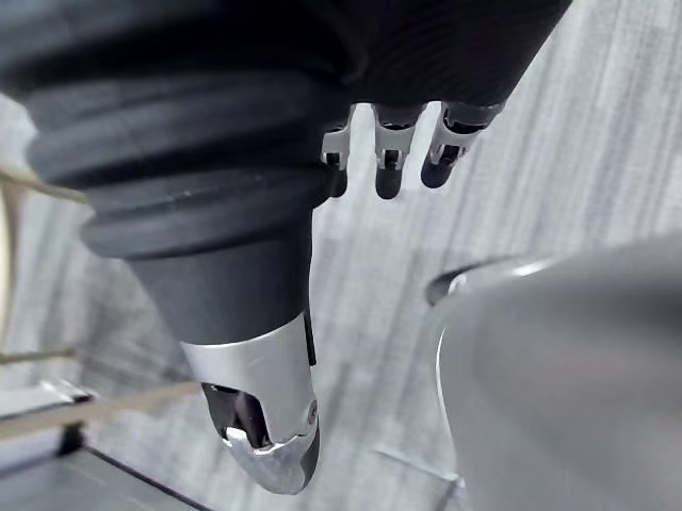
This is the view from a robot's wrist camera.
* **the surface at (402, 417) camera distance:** 22.7 in
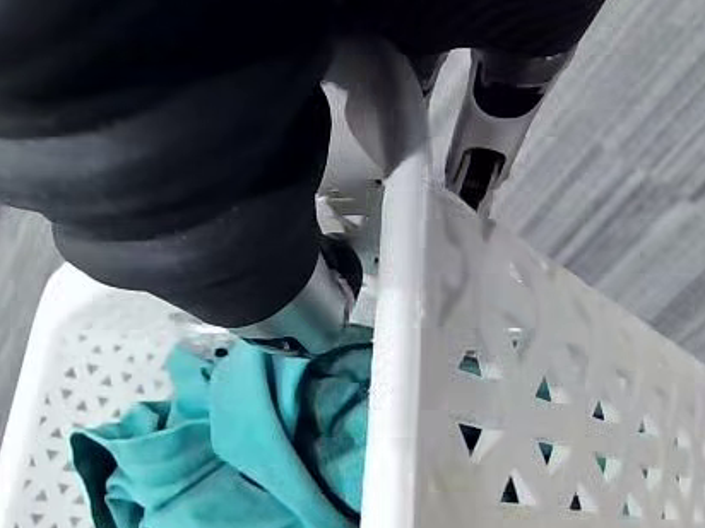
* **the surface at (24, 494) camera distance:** 7.6 in
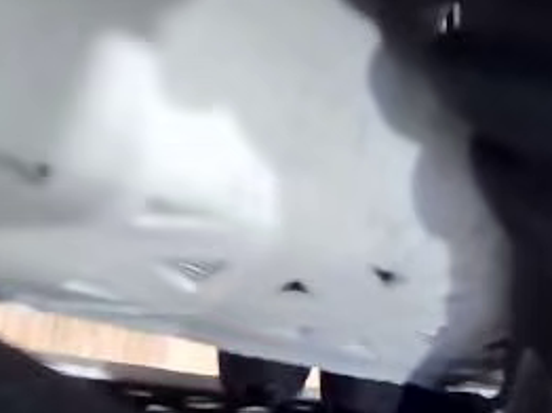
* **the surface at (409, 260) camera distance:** 2.9 in
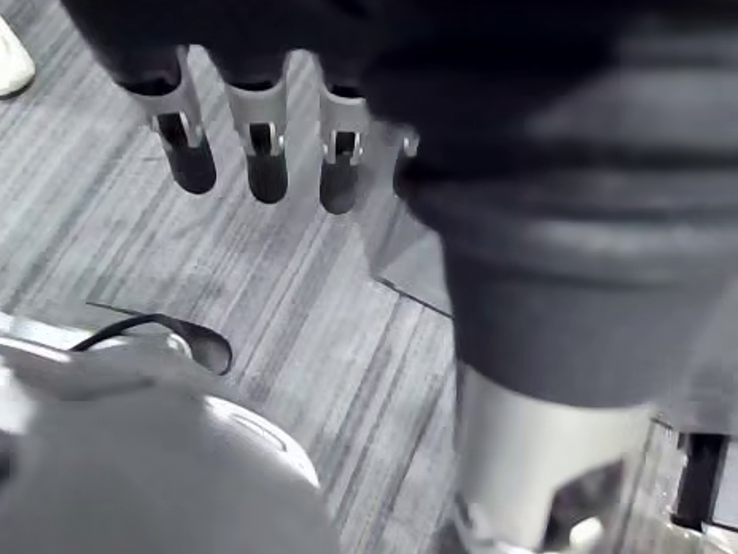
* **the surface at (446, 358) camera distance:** 25.6 in
